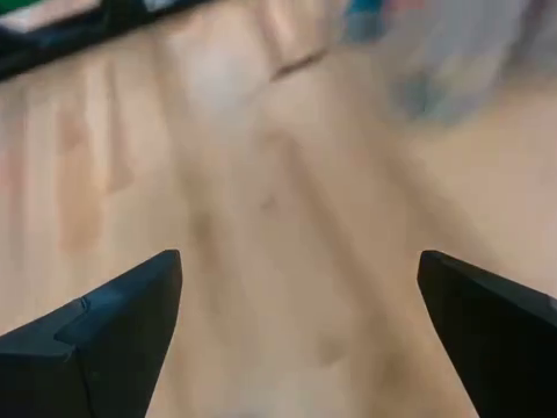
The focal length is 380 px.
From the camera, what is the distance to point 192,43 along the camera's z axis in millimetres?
501

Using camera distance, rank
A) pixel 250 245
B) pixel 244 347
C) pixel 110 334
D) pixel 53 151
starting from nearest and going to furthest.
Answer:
pixel 110 334 < pixel 244 347 < pixel 250 245 < pixel 53 151

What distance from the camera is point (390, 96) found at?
402 millimetres

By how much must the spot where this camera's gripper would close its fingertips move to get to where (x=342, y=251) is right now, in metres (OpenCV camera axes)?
(0.046, 0.018, 0.217)

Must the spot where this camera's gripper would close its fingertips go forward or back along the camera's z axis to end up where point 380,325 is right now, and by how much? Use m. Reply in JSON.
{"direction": "forward", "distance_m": 0.182}

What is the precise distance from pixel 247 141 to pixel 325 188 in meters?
0.103

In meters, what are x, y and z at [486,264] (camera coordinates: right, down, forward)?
(0.165, 0.044, 0.301)

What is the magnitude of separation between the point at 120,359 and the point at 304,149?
0.332m

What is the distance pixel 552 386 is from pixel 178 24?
0.577m

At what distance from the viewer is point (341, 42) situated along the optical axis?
45.5 centimetres

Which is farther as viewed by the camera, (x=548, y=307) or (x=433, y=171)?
(x=433, y=171)

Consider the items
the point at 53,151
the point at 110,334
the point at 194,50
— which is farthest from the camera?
the point at 194,50

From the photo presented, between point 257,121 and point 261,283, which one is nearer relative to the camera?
point 261,283

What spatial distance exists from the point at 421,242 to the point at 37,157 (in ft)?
1.425

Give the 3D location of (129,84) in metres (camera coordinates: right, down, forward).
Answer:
(-0.191, -0.160, 0.482)

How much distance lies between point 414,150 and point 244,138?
6.82 inches

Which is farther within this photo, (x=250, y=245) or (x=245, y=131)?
(x=245, y=131)

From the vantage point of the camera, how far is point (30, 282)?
0.359 metres

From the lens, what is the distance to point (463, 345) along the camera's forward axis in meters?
0.088

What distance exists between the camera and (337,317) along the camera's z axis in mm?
299

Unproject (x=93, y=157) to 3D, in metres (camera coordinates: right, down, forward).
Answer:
(-0.211, -0.059, 0.427)

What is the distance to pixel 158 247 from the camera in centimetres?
35.5

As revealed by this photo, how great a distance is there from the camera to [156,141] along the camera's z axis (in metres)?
0.424

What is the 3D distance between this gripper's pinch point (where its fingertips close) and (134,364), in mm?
52

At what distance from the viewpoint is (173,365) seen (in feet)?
0.986

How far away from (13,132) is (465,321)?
555 millimetres

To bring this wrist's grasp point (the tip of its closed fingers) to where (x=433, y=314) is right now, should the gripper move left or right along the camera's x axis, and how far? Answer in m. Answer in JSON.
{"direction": "right", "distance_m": 0.031}
